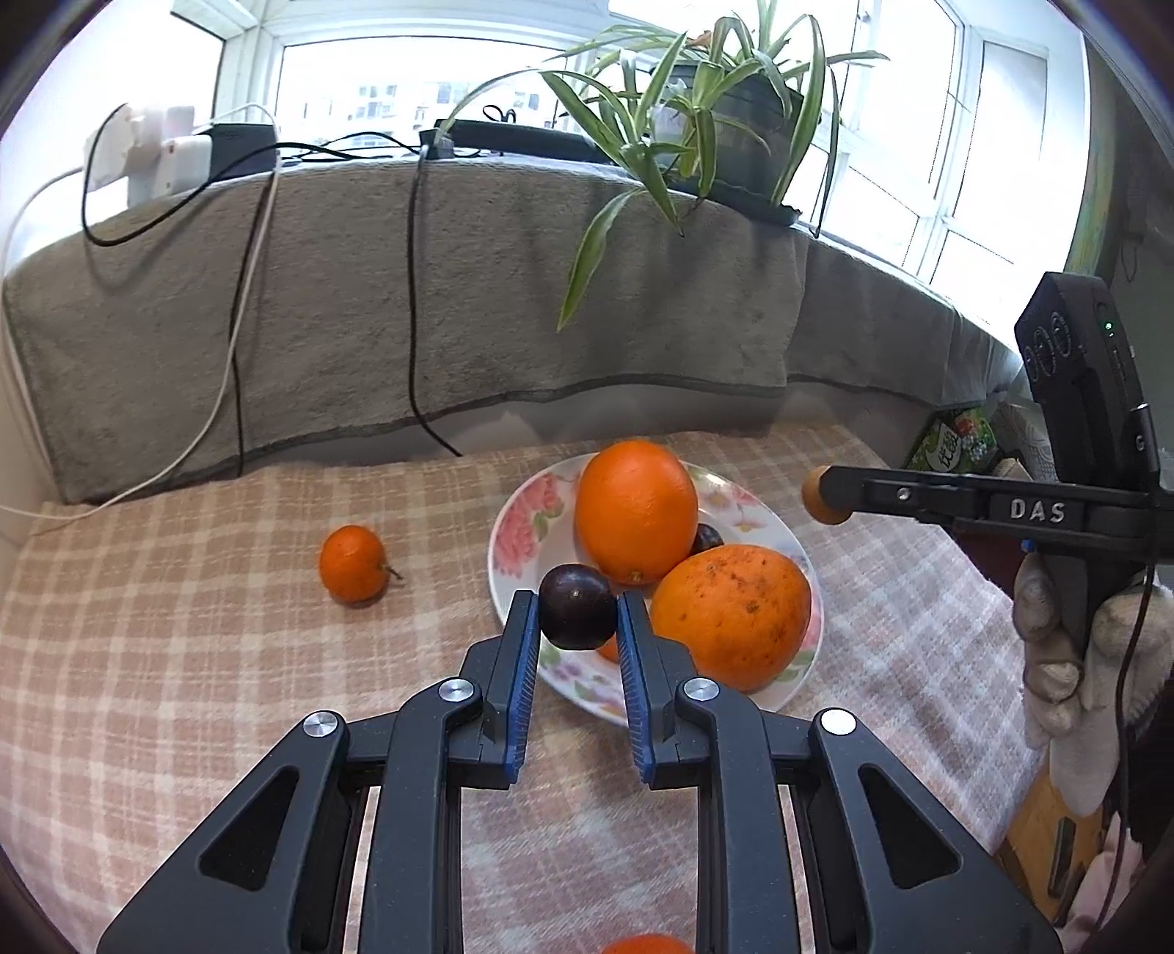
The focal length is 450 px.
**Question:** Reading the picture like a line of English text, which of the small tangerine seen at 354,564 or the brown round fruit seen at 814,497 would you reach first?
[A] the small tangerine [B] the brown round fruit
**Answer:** [A] the small tangerine

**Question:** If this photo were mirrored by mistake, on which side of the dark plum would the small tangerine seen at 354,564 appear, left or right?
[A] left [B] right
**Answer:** [B] right

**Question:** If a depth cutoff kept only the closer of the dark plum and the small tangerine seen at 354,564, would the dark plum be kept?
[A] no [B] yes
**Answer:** [B] yes

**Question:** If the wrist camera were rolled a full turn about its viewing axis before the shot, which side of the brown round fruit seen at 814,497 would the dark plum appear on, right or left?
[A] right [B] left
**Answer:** [B] left

